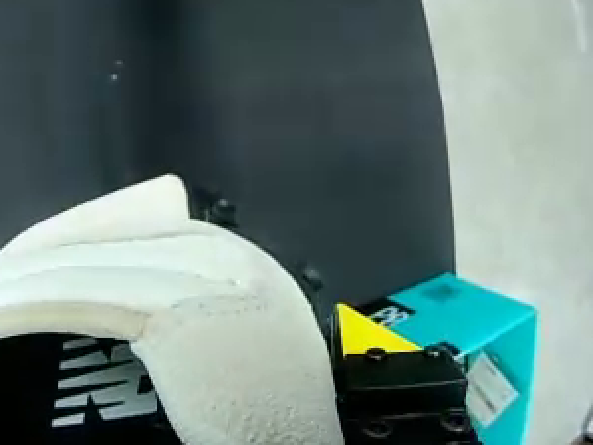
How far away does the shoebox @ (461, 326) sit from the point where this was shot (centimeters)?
~38.1cm.
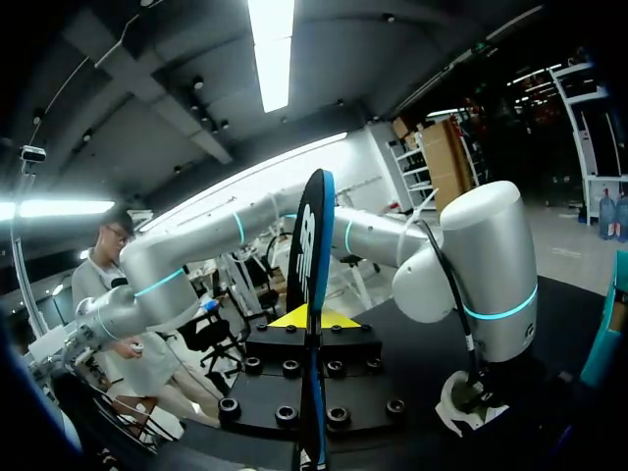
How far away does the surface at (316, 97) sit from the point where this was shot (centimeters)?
~388.2cm.
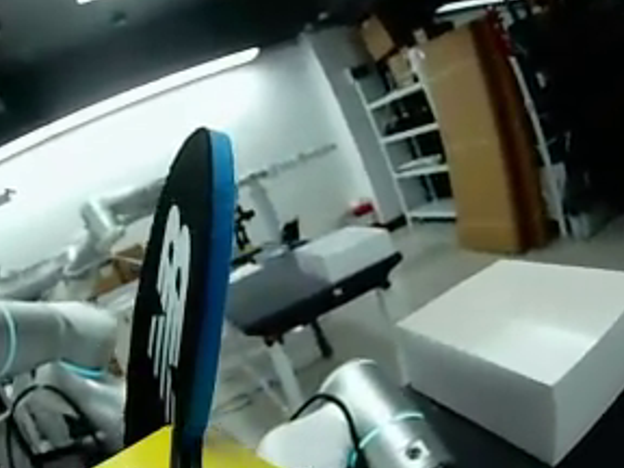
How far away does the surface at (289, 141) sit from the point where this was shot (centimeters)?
~512.5cm.
